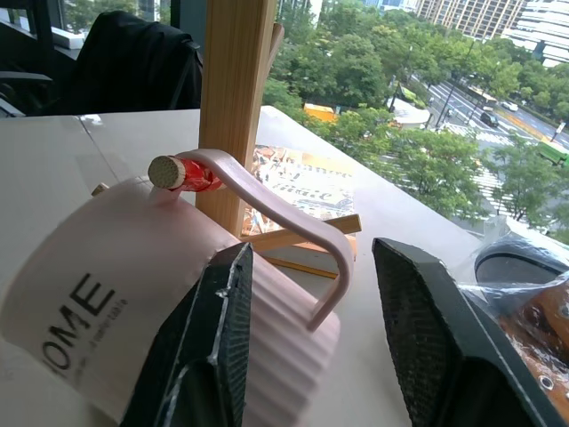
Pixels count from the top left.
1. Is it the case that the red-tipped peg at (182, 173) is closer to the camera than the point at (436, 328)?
no
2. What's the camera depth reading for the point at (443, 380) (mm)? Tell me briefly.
Somewhere near 60 millimetres.
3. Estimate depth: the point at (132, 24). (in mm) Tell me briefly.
It's 868 millimetres away.
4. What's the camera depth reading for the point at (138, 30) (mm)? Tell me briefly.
I'd say 864 millimetres.
